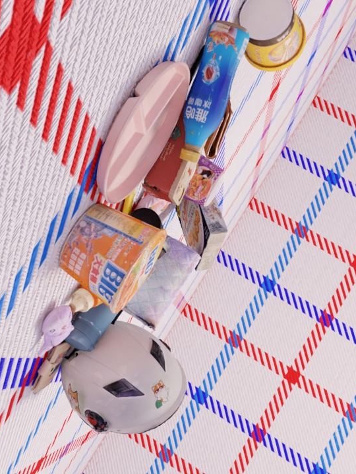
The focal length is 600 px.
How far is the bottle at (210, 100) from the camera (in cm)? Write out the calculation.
Edges: (232, 23), (191, 162)
Actual span ≈ 23.0 cm
Span in pixels = √((232 − 191)² + (162 − 23)²) = 145 px
Distance from the camera = focal length × actual span ÷ span in pixels = 600 × 23.0 ÷ 145 = 95.2 cm
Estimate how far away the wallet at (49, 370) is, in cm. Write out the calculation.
Edges: (64, 342), (34, 393)
Actual span ≈ 11.6 cm
Span in pixels = √((64 − 34)² + (393 − 342)²) = 59 px
Distance from the camera = focal length × actual span ÷ span in pixels = 600 × 11.6 ÷ 59 = 118.0 cm
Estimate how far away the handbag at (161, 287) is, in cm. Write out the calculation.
Edges: (185, 245), (140, 320)
Actual span ≈ 19.2 cm
Span in pixels = √((185 − 140)² + (320 − 245)²) = 87 px
Distance from the camera = focal length × actual span ÷ span in pixels = 600 × 19.2 ÷ 87 = 132.4 cm
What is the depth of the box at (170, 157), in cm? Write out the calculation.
Edges: (182, 113), (143, 186)
Actual span ≈ 14.4 cm
Span in pixels = √((182 − 143)² + (186 − 113)²) = 83 px
Distance from the camera = focal length × actual span ÷ span in pixels = 600 × 14.4 ÷ 83 = 104.1 cm
